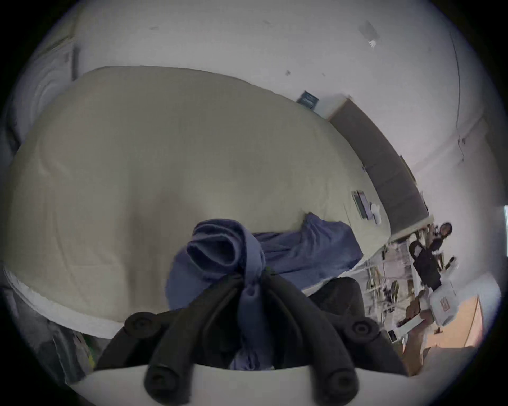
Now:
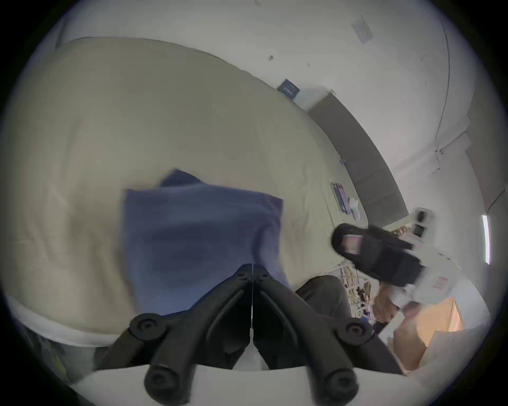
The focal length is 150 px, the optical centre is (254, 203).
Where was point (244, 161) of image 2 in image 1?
[273, 185]
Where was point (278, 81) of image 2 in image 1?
[297, 93]
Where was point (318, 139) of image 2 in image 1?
[339, 147]
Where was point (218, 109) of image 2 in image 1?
[247, 139]
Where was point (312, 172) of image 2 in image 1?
[333, 184]
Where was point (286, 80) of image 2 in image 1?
[304, 91]
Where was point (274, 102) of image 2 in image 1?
[294, 117]
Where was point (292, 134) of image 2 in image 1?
[313, 149]
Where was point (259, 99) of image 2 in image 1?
[281, 118]
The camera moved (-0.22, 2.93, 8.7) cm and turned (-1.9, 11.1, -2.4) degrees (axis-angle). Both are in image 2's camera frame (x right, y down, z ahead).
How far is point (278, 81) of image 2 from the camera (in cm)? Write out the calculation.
Match in image 1: (297, 93)
Lens distortion: too large to triangulate
Estimated depth ≈ 91.4 cm
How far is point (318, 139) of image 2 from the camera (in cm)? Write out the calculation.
Match in image 1: (339, 147)
Lens distortion: too large to triangulate
Estimated depth ≈ 83.1 cm
